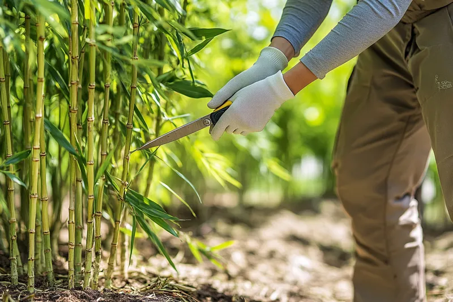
Estimate how far from the lens the green bamboo cane at (125, 152) is. Use a full sentence.
The green bamboo cane at (125, 152) is at a depth of 1.41 m.
How far away from the viewer does the bamboo leaf at (154, 239) sit? Use a full sentence.
The bamboo leaf at (154, 239) sits 1.47 m from the camera.
Compute the norm of the vector from the pruning shears at (188, 128) to the point at (393, 149). Use a full sentence.
The Euclidean distance from the pruning shears at (188, 128) to the point at (393, 149) measures 0.56 m.
